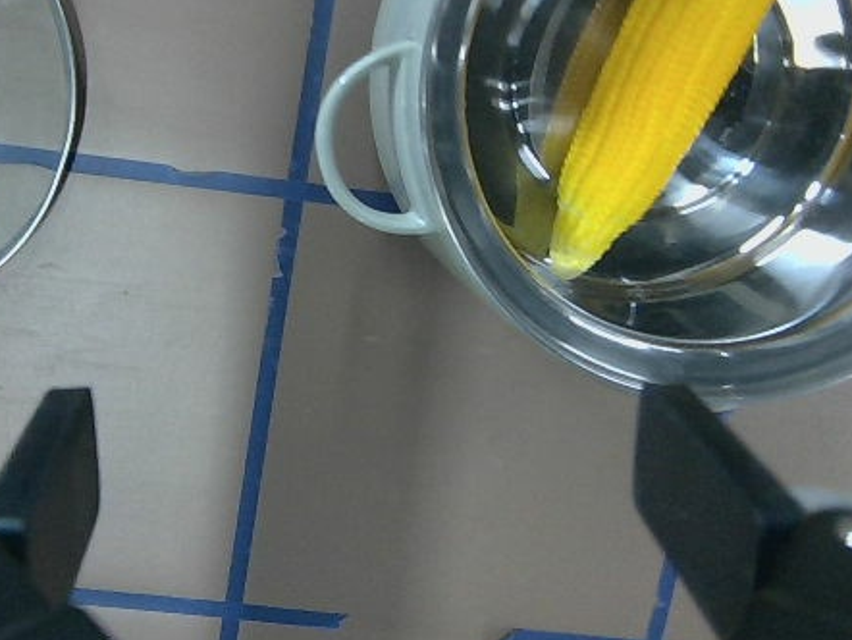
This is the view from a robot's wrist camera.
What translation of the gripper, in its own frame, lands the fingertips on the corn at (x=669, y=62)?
13.4 cm right / 4.8 cm up / 22.3 cm forward
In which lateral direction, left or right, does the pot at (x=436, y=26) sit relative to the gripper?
Right
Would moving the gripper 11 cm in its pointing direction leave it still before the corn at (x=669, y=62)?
Yes
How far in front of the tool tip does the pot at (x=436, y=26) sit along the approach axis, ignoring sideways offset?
16.6 cm
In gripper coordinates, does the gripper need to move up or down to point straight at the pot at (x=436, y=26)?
Up
